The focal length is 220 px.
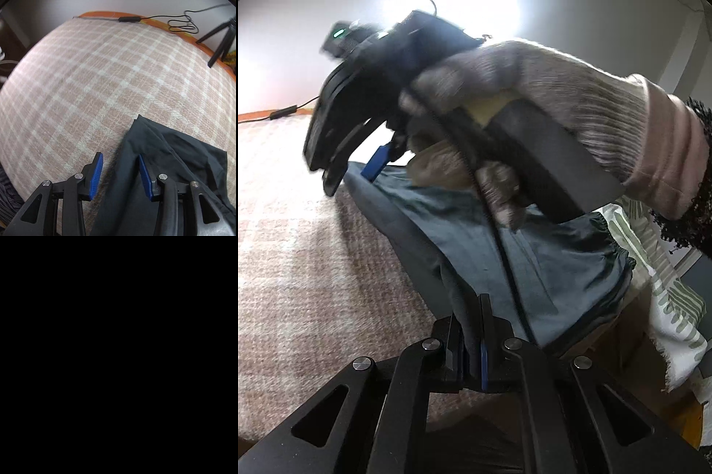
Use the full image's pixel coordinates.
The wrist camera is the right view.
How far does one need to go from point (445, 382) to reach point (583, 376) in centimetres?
4.9

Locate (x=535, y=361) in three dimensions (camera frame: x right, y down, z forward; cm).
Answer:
(2.1, 4.4, 6.8)

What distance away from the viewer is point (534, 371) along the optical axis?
64 mm

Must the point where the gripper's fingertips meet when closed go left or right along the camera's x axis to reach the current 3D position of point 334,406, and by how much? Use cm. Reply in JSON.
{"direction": "left", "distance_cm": 4.4}

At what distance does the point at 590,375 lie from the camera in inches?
2.37

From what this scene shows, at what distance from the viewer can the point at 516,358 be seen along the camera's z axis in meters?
0.07

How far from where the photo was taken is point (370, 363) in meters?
0.06

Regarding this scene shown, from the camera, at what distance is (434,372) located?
69 mm

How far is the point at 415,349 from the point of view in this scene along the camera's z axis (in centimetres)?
7.4

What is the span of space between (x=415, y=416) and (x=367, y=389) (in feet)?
0.07

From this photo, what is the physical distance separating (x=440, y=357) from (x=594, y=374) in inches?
2.27

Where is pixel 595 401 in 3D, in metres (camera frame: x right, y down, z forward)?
(0.038, 0.051, 0.048)

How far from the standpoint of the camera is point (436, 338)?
8.2cm

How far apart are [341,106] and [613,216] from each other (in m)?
0.75

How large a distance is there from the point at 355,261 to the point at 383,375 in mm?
156

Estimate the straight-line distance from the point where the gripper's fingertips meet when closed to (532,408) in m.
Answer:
0.08

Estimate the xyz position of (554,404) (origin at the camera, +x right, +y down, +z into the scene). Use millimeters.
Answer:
(23, 48, 48)

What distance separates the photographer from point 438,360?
0.243 ft

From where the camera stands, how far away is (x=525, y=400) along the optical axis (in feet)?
0.17
